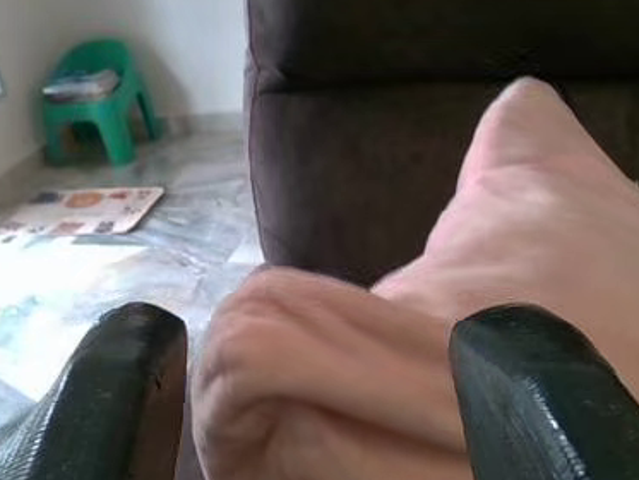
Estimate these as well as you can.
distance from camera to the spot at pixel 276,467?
0.233 m
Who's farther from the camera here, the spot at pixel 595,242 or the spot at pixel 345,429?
the spot at pixel 595,242
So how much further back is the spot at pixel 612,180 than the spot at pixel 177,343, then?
0.368 m
